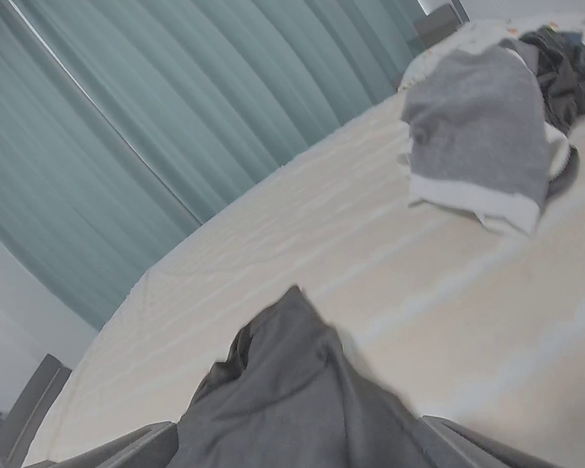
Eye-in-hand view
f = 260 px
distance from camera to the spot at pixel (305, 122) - 135.6 centimetres
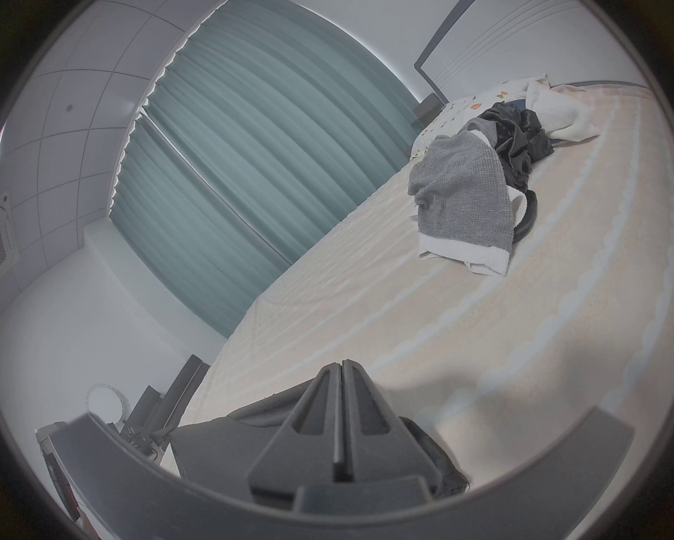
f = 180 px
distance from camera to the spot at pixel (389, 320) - 23.1 centimetres
